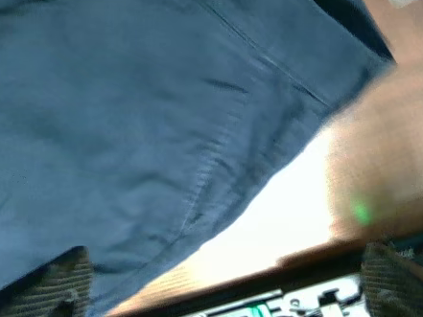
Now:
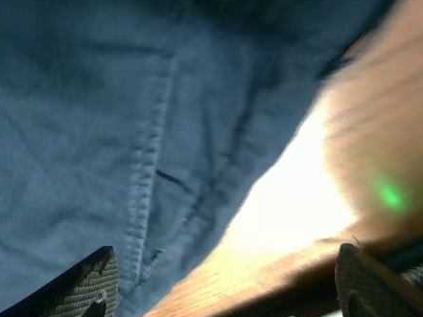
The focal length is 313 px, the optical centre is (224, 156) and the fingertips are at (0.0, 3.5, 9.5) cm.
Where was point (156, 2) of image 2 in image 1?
[244, 62]
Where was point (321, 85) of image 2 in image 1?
[323, 122]
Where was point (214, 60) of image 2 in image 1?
[267, 97]
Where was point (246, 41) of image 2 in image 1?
[286, 90]
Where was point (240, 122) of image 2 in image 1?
[274, 134]
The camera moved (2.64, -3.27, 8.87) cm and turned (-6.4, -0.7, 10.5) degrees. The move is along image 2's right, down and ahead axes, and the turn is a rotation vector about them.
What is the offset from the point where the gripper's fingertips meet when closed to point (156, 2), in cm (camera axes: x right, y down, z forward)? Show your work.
In image 1: (244, 62)
Lens distortion: small
With the camera's turn undone = (244, 62) rotated by (6.4, 0.7, -10.5) degrees = (227, 20)
Shift in x = 227 − 156 = 71 px
Pixels from centre = 227 − 224 = 3 px
Depth = (focal length × move right − pixels from centre × move ahead) ÷ shift = (313 × 2.64 − 3 × 8.87) ÷ 71 = (826.32 − 26.61) ÷ 71 = 799.71 ÷ 71 = 11.3 cm
Right of the camera = (x − centre x) × depth ÷ focal length = (156 − 224) × 11.3 ÷ 313 = -2.5 cm
Down from the camera = (y − centre y) × depth ÷ focal length = (2 − 156) × 11.3 ÷ 313 = -5.6 cm
Offset = (right, down, depth) − fingertips = (-2.5, -5.6, 11.3) − (0.0, 3.5, 9.5) = (-2.5, -9.1, 1.8) cm
Between the fingers? no
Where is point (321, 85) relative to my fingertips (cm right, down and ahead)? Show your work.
In image 1: (323, 122)
Lens distortion: small
With the camera's turn undone = (323, 122) rotated by (6.4, 0.7, -10.5) degrees = (318, 68)
Shift in y = 68 − 85 = -17 px
Pixels from centre = 68 − 156 = -88 px
Depth = (focal length × move down − pixels from centre × move ahead) ÷ shift = (313 × (-3.27) − (-88) × 8.87) ÷ (-17) = (-1023.51 − (-780.56)) ÷ (-17) = -242.95 ÷ (-17) = 14.3 cm
Right of the camera = (x − centre x) × depth ÷ focal length = (321 − 224) × 14.3 ÷ 313 = 4.4 cm
Down from the camera = (y − centre y) × depth ÷ focal length = (85 − 156) × 14.3 ÷ 313 = -3.2 cm
Offset = (right, down, depth) − fingertips = (4.4, -3.2, 14.3) − (0.0, 3.5, 9.5) = (4.4, -6.7, 4.8) cm
Between the fingers? no
